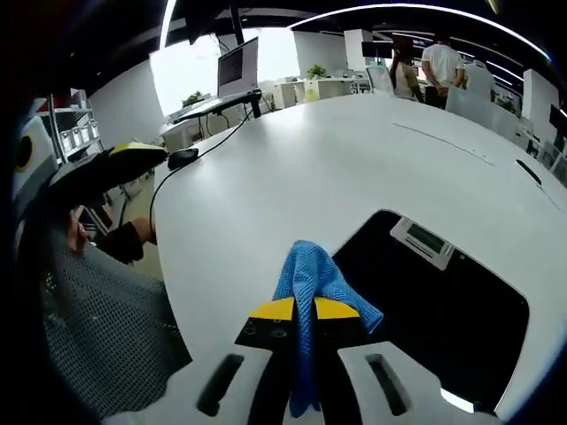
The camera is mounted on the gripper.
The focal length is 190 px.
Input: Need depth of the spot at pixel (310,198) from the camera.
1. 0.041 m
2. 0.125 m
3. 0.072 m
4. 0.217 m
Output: 4. 0.217 m
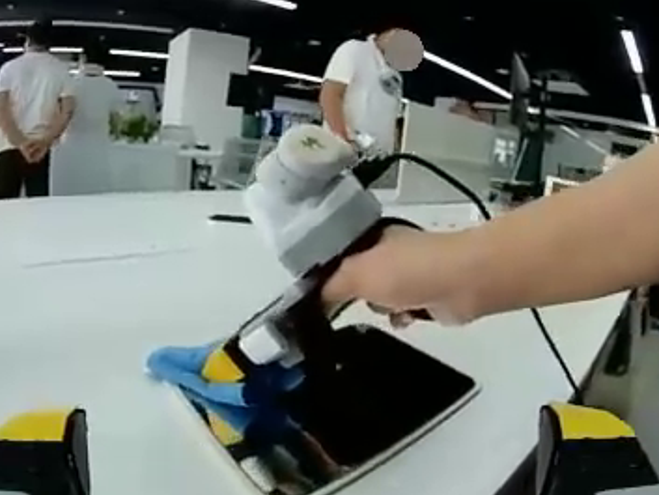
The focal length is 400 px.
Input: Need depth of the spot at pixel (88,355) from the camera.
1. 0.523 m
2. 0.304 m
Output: 2. 0.304 m
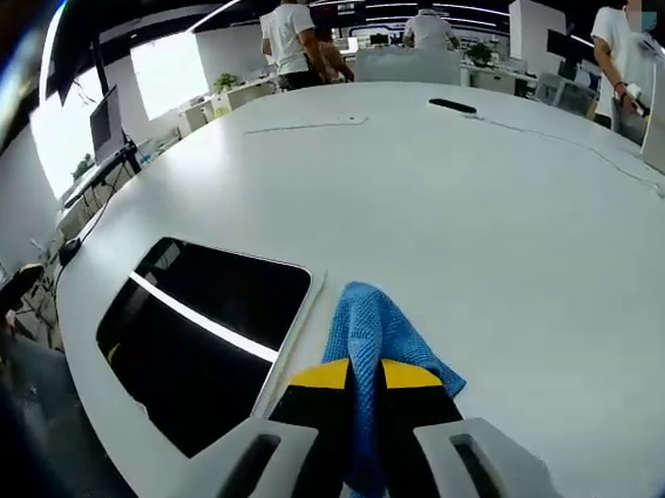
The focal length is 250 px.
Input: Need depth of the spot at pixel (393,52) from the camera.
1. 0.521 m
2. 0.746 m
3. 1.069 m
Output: 2. 0.746 m
